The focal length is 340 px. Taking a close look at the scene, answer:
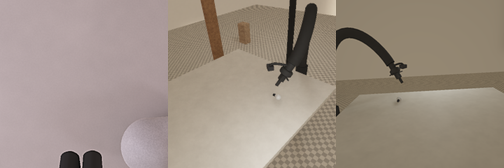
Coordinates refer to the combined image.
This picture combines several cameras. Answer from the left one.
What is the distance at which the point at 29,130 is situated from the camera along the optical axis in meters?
0.242

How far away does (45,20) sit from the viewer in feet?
0.774

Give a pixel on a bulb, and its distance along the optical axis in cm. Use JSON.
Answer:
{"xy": [159, 141], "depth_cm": 19.6}

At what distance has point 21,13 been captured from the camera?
0.238 m

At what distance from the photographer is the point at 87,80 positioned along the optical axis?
234 millimetres

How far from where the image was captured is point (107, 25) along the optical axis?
0.230 m

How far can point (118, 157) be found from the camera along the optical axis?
234 mm

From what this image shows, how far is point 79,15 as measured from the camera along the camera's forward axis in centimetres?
23.2
